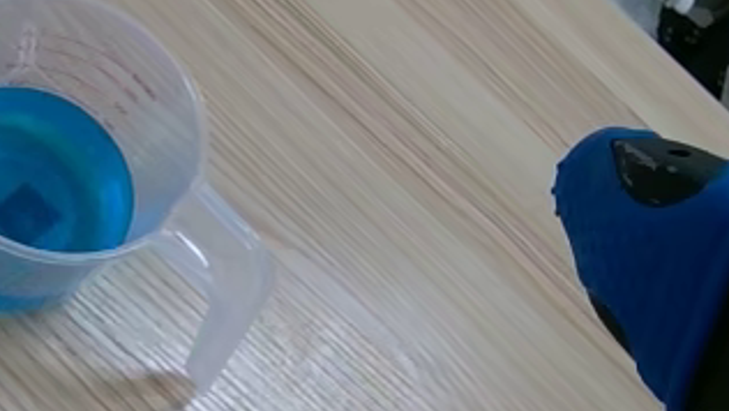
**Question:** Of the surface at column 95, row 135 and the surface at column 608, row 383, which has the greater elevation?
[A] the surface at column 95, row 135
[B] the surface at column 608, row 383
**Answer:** A

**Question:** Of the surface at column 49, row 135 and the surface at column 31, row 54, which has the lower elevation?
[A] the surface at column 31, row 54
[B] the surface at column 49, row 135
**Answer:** B

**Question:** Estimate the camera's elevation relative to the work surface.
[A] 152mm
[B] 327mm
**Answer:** B

